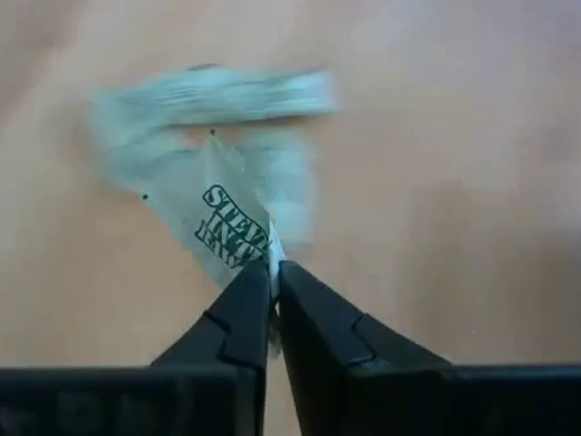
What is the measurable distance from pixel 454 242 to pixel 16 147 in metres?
0.182

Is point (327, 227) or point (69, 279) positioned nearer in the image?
point (69, 279)

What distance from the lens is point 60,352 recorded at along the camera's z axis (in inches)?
5.29

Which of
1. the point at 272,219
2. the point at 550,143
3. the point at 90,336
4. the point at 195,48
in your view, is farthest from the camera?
the point at 550,143

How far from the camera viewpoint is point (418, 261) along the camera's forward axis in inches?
6.91

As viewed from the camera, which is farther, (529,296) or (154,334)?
(529,296)

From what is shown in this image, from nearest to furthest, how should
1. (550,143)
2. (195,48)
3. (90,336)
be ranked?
(90,336) → (195,48) → (550,143)

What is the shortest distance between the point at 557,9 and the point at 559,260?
15.3 cm

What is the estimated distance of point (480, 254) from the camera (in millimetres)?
183

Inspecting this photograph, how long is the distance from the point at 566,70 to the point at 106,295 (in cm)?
24.9

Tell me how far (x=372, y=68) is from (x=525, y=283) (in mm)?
117

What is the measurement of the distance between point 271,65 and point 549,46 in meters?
0.154

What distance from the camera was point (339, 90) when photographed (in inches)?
7.89

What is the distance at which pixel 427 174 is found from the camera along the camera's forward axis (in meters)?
0.192

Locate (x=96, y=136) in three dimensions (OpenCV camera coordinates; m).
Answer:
(-0.079, -0.033, 0.165)

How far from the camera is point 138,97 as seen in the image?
0.170 meters

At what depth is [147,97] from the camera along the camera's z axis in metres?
0.171

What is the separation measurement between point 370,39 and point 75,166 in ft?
0.505

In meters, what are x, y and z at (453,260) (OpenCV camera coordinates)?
(0.065, 0.017, 0.179)

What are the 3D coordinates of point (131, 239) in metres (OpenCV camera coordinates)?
(-0.060, 0.008, 0.154)

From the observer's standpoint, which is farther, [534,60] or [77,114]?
[534,60]

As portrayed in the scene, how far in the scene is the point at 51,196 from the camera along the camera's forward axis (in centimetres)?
15.3

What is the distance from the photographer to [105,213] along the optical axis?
0.509ft
